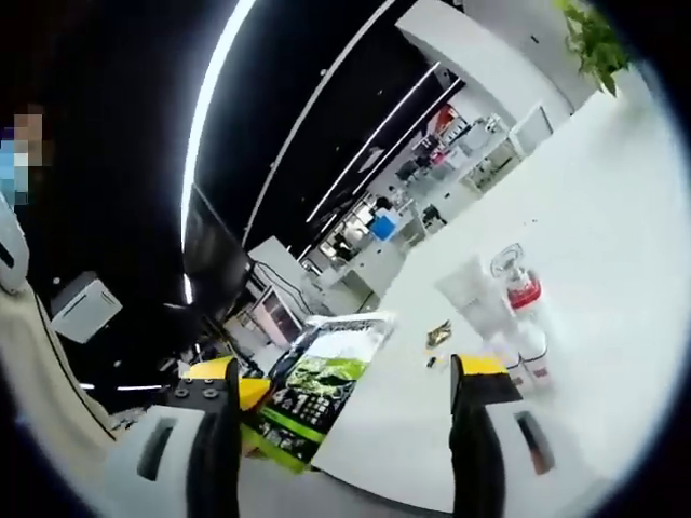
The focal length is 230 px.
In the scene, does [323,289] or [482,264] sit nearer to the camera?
[482,264]

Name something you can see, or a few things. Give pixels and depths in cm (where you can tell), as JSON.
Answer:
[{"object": "white counter", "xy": [605, 216]}, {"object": "green printed box", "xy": [313, 394], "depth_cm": 14.2}]

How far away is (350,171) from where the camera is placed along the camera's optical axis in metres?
4.961

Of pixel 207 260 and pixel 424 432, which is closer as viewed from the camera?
pixel 424 432

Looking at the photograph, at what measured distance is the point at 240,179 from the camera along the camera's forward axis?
112.10 inches

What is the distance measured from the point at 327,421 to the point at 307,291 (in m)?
4.299

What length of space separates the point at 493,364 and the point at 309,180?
466.1cm

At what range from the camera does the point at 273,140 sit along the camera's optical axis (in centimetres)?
264.4

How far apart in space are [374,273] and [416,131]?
3945 millimetres

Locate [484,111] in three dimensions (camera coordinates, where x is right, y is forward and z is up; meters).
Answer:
(3.208, 3.602, 3.353)

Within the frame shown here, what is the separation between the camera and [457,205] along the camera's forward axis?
217.1cm

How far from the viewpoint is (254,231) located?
14.658ft

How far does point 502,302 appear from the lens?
19.5 cm

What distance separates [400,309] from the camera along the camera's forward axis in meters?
0.761

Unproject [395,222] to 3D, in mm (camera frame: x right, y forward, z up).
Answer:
(774, 3261, 533)

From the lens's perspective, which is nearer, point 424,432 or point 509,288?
point 509,288

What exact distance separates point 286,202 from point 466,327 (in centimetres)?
450.1

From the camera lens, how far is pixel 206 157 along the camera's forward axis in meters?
2.031
